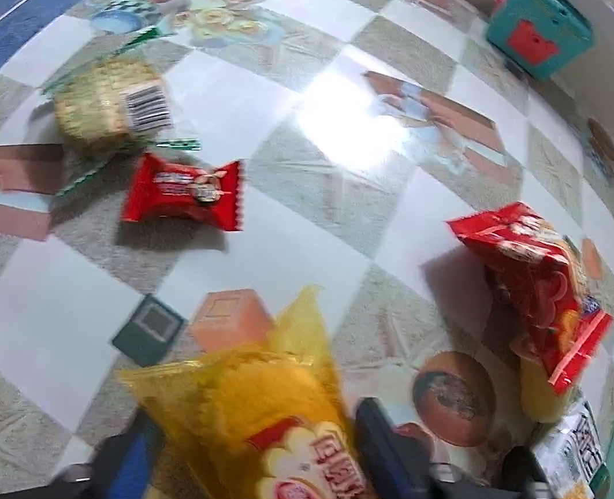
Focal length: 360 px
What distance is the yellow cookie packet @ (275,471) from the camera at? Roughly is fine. 0.08 m.
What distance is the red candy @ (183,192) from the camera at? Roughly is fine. 0.12 m.
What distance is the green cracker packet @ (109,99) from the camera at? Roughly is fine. 0.12 m.
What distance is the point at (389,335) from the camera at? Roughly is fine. 0.14 m.
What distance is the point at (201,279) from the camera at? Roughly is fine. 0.13 m.
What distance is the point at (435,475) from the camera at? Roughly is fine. 0.07 m.
